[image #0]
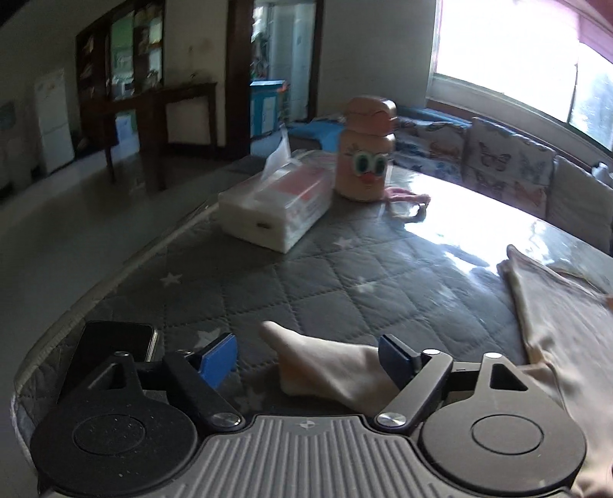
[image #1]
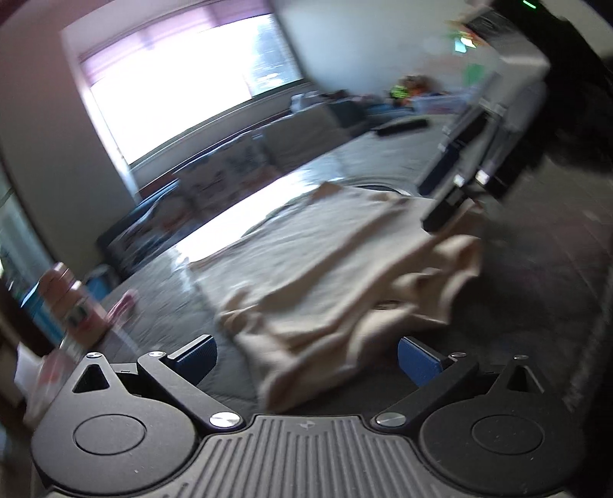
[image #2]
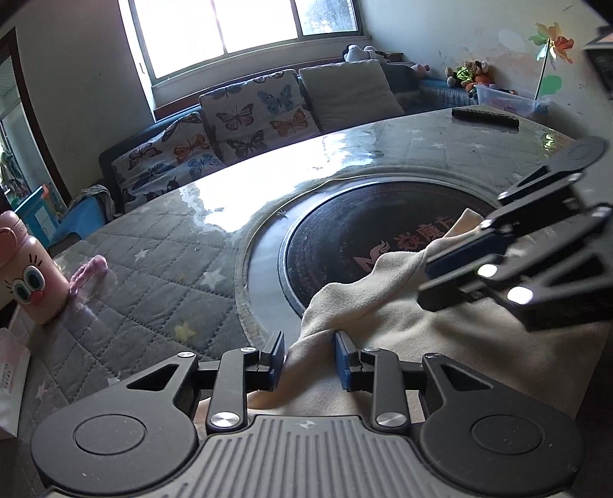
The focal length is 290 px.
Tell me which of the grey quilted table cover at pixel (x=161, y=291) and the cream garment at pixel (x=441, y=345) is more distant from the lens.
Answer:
the grey quilted table cover
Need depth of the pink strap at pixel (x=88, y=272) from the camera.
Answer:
approx. 11.1 inches
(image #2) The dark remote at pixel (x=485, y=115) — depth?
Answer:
approx. 18.8 inches
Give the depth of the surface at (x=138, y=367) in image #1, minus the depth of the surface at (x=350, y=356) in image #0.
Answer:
-3.9 inches
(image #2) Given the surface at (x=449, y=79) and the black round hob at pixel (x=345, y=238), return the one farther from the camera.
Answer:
the surface at (x=449, y=79)
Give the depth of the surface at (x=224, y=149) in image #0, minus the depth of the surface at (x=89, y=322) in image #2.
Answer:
86.5 inches
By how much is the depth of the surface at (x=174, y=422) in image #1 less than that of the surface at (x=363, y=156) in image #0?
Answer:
12.0 inches
